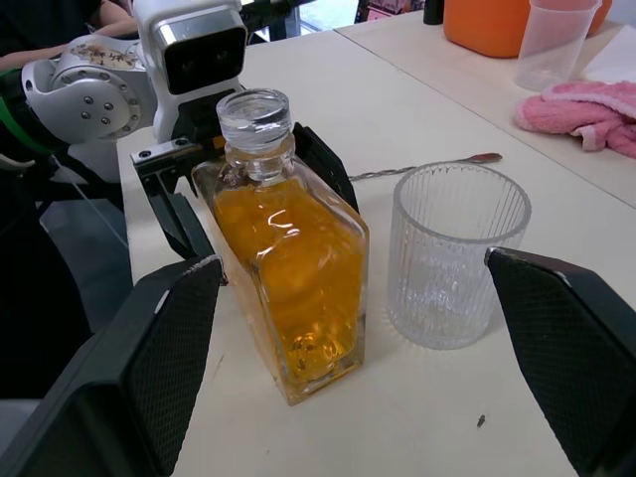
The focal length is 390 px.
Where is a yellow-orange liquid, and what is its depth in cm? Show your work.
Pixel: (299, 253)
Edge pixels: (259, 290), (364, 242)
Size in pixels = √((364 − 259)² + (290 − 242)²) = 115 px
True size ≈ 4.8 cm
Depth = focal length × true size / size in pixels = 390 × 4.8 / 115 = 16.3 cm
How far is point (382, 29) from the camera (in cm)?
69.6
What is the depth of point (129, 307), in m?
0.067
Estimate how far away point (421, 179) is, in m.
0.221
